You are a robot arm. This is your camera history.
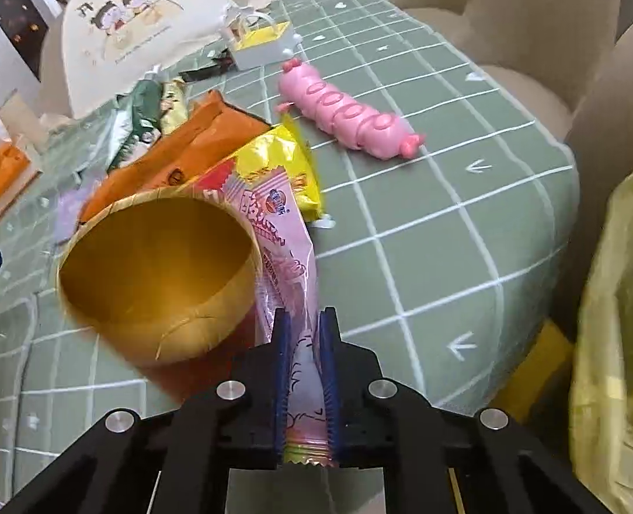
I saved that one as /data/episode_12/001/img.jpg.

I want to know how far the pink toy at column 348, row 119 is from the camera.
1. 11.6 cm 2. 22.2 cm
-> 2
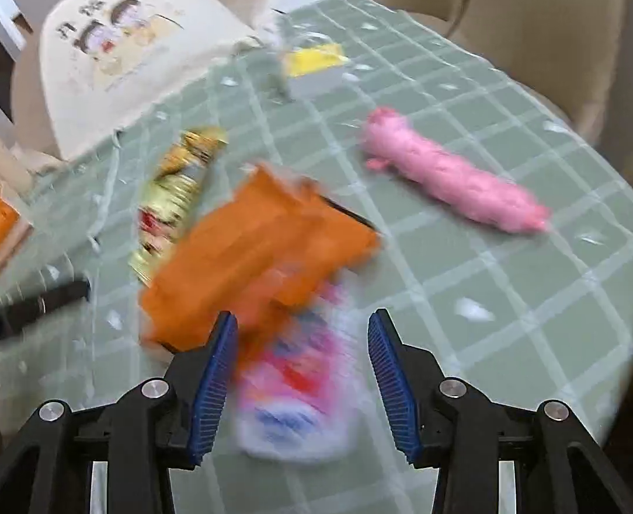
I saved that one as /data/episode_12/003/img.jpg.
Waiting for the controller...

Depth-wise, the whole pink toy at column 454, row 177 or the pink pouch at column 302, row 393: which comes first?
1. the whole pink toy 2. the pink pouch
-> 2
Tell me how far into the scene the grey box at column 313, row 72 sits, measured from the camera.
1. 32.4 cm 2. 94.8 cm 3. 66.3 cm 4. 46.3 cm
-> 1
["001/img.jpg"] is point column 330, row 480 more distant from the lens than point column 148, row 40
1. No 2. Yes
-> 1
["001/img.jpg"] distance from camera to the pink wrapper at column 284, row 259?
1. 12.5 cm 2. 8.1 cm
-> 1
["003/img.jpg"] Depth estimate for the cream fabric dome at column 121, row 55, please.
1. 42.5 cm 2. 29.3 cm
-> 1
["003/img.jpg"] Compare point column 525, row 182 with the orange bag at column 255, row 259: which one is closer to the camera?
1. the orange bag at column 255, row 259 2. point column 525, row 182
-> 1
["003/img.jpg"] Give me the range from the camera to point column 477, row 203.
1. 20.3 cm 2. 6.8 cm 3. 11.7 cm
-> 1
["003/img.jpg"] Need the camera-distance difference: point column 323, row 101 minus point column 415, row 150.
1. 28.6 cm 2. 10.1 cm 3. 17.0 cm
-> 2
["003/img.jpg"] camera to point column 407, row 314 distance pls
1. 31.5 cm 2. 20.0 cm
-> 2
